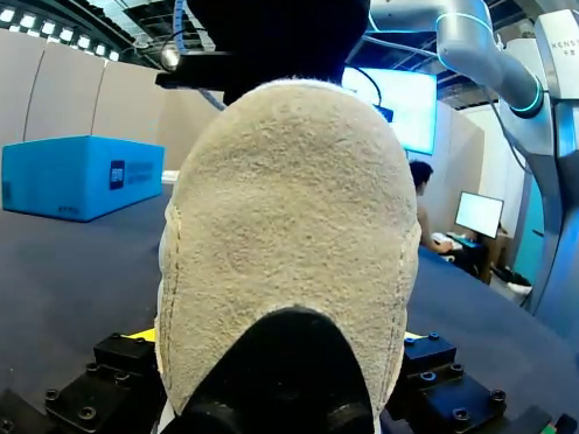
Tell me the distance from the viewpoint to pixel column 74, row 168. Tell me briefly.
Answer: The z-distance from the camera to pixel column 74, row 168 is 27.2 centimeters.
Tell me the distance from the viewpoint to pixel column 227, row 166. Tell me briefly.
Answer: The z-distance from the camera to pixel column 227, row 166 is 6.1 centimeters.
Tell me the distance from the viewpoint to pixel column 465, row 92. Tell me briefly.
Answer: The z-distance from the camera to pixel column 465, row 92 is 291.0 centimeters.
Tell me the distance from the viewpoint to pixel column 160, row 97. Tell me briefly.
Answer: The z-distance from the camera to pixel column 160, row 97 is 220.5 centimeters.
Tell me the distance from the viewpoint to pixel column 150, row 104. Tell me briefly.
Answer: The z-distance from the camera to pixel column 150, row 104 is 212.2 centimeters.
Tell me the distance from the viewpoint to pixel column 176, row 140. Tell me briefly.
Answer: The z-distance from the camera to pixel column 176, row 140 is 232.5 centimeters.
